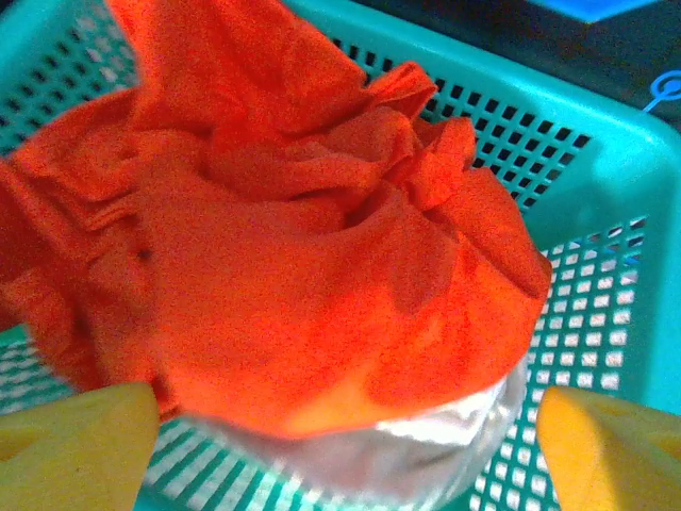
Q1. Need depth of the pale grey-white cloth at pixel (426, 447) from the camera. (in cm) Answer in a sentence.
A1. In this image, the depth of the pale grey-white cloth at pixel (426, 447) is roughly 21 cm.

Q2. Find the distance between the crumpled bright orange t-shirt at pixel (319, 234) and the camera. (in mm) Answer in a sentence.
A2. The estimated depth of the crumpled bright orange t-shirt at pixel (319, 234) from the camera is 158 mm.

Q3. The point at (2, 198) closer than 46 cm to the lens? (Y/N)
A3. Y

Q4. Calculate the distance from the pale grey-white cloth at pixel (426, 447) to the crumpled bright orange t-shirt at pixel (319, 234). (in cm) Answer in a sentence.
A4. A straight line from the pale grey-white cloth at pixel (426, 447) to the crumpled bright orange t-shirt at pixel (319, 234) would be 13 cm long.

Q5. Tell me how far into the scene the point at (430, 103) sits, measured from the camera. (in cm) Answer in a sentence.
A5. Measured from the camera, the point at (430, 103) is 25 cm away.

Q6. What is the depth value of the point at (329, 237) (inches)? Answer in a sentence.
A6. The distance from the camera to the point at (329, 237) is 6 in.

